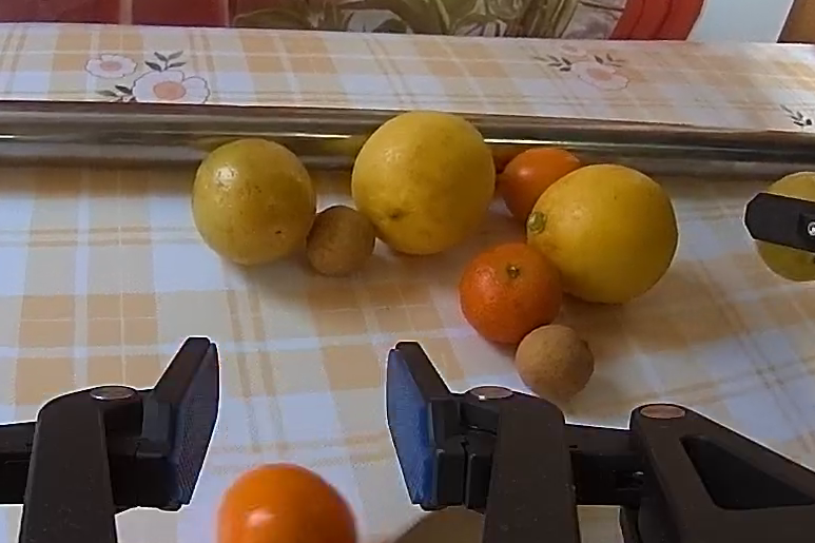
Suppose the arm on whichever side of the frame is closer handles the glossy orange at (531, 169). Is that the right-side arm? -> Yes.
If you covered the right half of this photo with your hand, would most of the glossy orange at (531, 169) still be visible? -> No.
